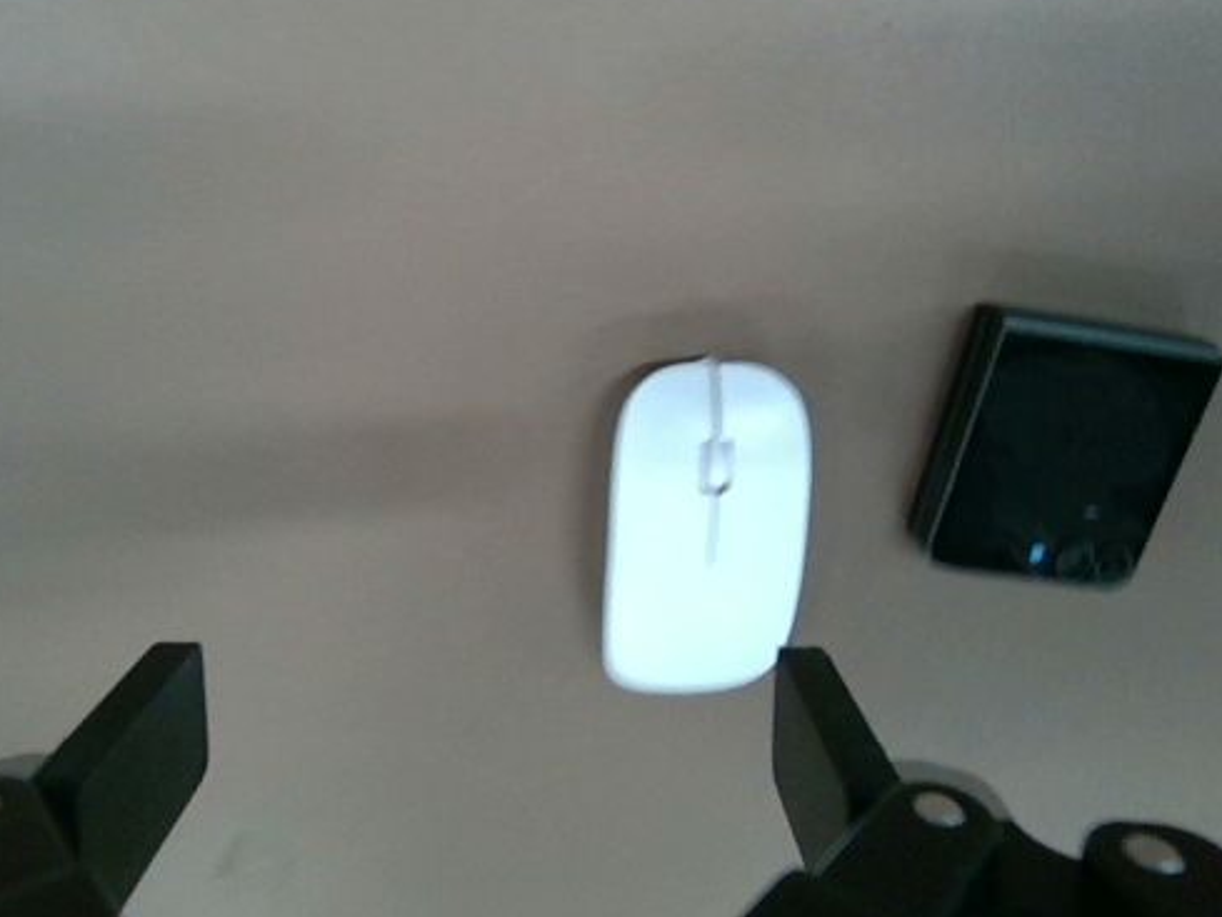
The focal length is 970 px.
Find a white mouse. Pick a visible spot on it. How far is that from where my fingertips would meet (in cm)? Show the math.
Where the fingertips would meet: at (489, 699), depth ≈ 16.4 cm
White mouse: at (710, 436), depth ≈ 27.2 cm
Ahead = object depth - fingertip depth = 27.2 - 16.4 = 10.8 cm
Right of the fingertips ≈ 5.5 cm
Down from the fingertips ≈ -3.3 cm
Distance = √(ahead² + right² + down²) = √(10.8² + 5.5² + (-3.3)²) = 12.6 cm
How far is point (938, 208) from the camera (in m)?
0.274
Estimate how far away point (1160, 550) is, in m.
0.316
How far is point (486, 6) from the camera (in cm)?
25.0
